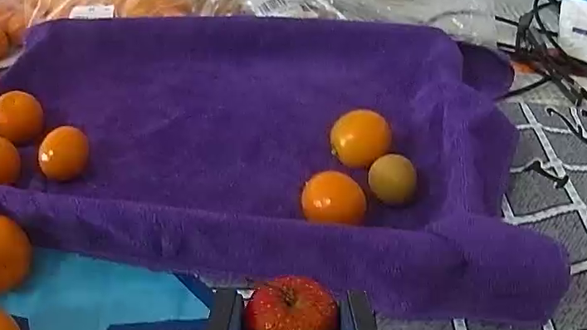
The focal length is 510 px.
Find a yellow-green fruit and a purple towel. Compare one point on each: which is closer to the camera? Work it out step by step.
Yellow-green fruit: pixel (393, 181), depth ≈ 26.4 cm
Purple towel: pixel (204, 121), depth ≈ 34.0 cm
Compare the depths: 26.4 < 34.0
Closer to the camera: yellow-green fruit
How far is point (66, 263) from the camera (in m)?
0.259
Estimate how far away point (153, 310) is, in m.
0.238
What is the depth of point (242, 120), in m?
0.338
